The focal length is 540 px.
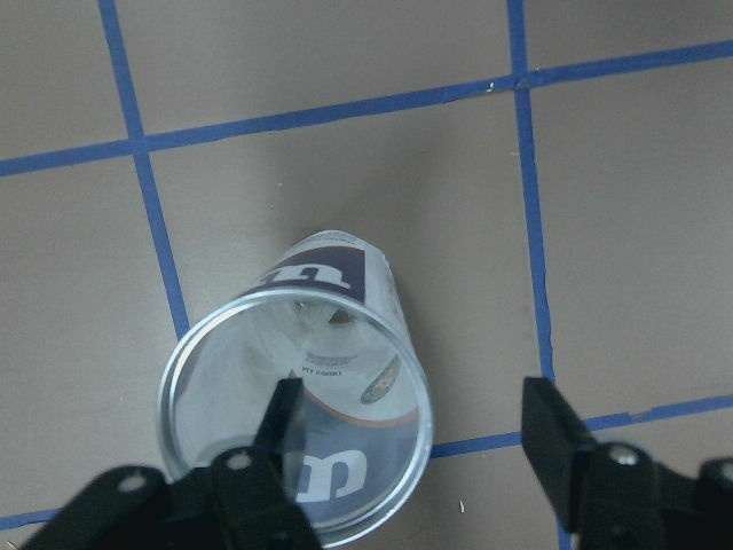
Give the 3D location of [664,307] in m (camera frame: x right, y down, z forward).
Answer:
(0.198, 0.024, 0.366)

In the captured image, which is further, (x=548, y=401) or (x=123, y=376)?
(x=123, y=376)

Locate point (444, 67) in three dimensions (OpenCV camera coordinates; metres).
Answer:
(0.043, -0.128, 0.334)

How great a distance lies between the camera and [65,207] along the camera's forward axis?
33.8cm

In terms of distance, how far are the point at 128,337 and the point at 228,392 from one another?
0.682 feet

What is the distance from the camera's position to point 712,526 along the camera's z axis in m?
0.092

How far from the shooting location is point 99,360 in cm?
35.5

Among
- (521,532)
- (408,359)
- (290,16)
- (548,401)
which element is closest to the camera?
(548,401)

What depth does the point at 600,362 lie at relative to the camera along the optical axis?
0.370 metres

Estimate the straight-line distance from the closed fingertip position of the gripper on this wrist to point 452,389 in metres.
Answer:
0.218

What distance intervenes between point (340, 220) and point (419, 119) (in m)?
0.081

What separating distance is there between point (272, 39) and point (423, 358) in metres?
0.225

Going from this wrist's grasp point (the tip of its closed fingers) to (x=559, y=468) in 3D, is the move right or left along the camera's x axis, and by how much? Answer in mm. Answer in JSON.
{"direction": "right", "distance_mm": 24}

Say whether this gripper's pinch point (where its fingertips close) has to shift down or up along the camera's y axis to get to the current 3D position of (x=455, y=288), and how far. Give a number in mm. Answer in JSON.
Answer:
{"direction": "up", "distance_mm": 29}

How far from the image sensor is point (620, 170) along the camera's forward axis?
349 mm

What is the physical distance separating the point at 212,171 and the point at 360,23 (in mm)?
129

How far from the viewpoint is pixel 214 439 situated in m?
0.160

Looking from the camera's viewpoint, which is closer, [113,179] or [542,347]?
[113,179]

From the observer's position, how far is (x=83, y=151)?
33.3cm

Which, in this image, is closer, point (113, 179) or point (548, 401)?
point (548, 401)

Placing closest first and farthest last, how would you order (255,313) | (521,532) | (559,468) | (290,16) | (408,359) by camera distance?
(559,468), (408,359), (255,313), (290,16), (521,532)

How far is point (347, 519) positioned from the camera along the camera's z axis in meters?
0.148

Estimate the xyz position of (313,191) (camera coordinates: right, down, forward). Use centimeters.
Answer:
(-4.0, -5.2, 34.3)

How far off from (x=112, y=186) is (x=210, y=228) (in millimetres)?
65

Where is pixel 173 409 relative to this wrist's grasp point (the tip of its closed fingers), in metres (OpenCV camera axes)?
(-0.073, 0.003, 0.005)

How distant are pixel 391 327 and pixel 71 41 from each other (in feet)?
0.981

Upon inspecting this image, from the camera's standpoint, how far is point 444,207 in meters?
0.348
